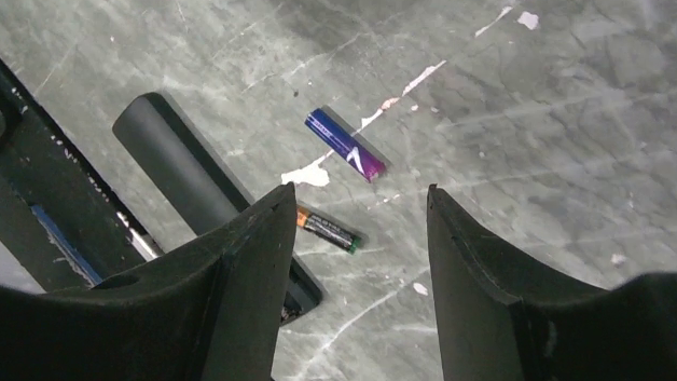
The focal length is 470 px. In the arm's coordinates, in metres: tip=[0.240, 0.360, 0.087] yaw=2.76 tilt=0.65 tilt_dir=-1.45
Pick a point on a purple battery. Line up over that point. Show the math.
Purple battery: at (363, 161)
Where the gripper would land: (420, 131)
Offset right in the picture ≈ -0.024 m
Offset up in the picture ≈ -0.014 m
Picture right, in the arm's axes = (cos(yaw), sin(yaw)) = (cos(2.76), sin(2.76)) = (-0.928, 0.372)
Picture up, in the arm's axes = (-sin(yaw), cos(yaw)) = (-0.372, -0.928)
Move = offset right × picture right + offset up × picture up = -0.024 × (-0.928, 0.372) + (-0.014) × (-0.372, -0.928) = (0.027, 0.004) m
New position = tip + move = (0.240, 0.360) + (0.027, 0.004) = (0.267, 0.364) m
Length of the move = √(0.027² + 0.004²) = 0.027 m
Lined up before the move (within 0.02 m)? 0.027 ≥ 0.02, so no
